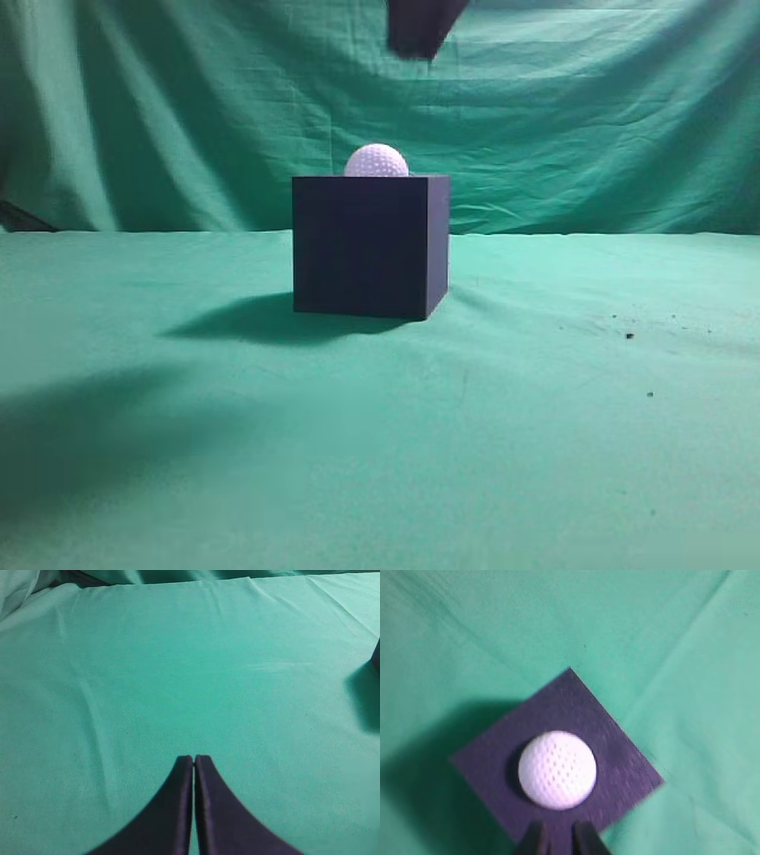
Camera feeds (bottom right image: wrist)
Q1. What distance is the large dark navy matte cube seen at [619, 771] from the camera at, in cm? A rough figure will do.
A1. 20 cm

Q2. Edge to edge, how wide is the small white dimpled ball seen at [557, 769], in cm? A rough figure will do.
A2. 4 cm

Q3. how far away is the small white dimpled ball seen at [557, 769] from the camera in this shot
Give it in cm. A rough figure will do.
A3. 18 cm

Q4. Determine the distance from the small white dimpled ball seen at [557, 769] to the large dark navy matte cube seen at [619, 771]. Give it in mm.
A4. 36 mm

